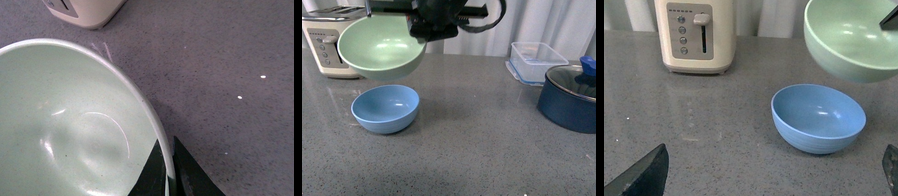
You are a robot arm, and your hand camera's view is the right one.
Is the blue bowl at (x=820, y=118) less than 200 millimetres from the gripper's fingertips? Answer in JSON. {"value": false}
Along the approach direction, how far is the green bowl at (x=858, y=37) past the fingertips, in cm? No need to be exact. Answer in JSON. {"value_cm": 29}
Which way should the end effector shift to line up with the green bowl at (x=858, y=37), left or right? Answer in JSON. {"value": "right"}
